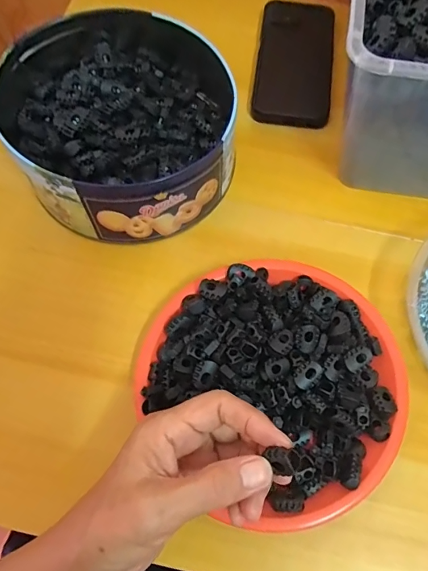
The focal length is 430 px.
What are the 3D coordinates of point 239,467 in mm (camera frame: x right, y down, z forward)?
(13, 98, 222)

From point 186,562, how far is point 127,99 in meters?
0.367

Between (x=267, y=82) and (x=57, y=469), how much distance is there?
40.0 cm

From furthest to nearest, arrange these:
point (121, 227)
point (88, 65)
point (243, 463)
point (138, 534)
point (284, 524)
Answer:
point (88, 65) → point (121, 227) → point (284, 524) → point (243, 463) → point (138, 534)

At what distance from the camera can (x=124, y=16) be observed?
43.9cm

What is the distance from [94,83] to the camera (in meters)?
0.402

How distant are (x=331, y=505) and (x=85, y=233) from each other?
11.49 inches

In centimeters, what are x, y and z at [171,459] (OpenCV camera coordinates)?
(-2.3, 9.5, 23.0)

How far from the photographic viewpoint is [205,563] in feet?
0.906

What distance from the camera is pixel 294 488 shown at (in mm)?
278

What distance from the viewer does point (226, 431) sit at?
252 mm

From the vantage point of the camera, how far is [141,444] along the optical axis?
231 mm

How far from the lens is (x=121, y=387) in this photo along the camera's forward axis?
34.0 centimetres

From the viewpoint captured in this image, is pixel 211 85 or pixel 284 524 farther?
pixel 211 85

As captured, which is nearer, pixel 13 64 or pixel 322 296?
pixel 322 296

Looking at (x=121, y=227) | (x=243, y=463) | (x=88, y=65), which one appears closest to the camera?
(x=243, y=463)

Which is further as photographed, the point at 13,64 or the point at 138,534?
the point at 13,64

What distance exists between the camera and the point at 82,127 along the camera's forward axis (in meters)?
0.373

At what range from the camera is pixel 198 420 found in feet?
0.777

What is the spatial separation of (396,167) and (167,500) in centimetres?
32.5

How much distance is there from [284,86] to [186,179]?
0.180 meters

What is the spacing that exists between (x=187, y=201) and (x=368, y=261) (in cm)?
16.7

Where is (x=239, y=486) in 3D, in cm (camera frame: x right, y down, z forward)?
(1.3, 10.6, 21.7)
